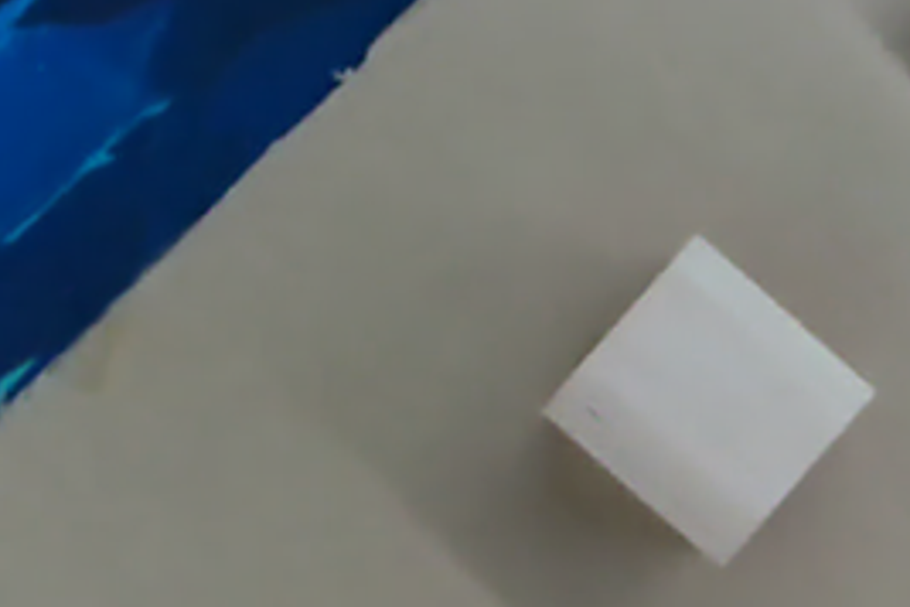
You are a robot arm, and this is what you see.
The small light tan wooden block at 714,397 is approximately 5.9cm in width.
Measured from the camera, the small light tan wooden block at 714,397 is 38.3cm away.
